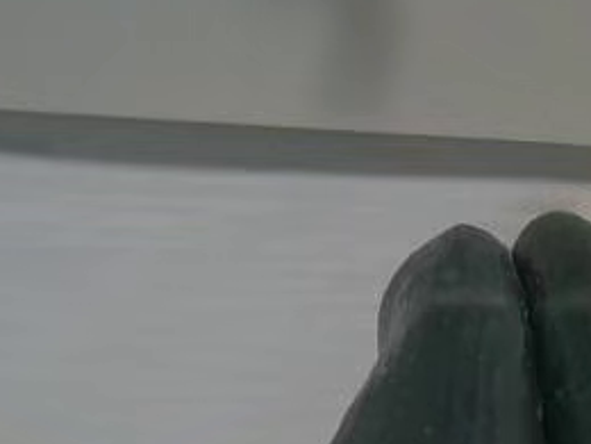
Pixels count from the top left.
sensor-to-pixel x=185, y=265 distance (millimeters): 212
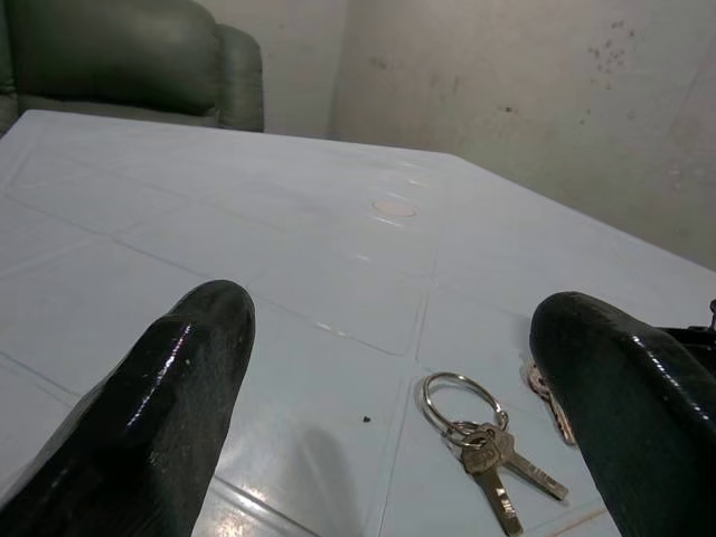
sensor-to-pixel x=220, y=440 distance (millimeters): 85
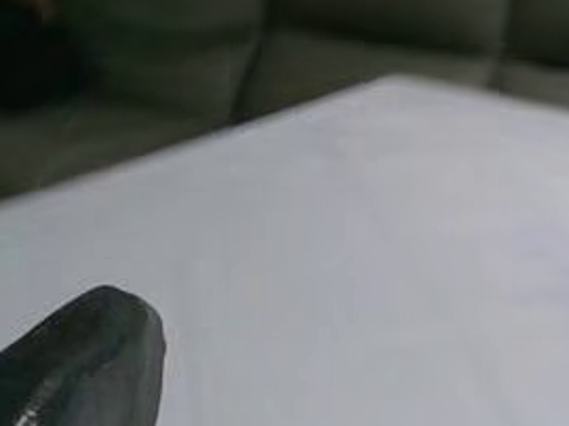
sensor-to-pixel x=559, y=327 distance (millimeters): 362
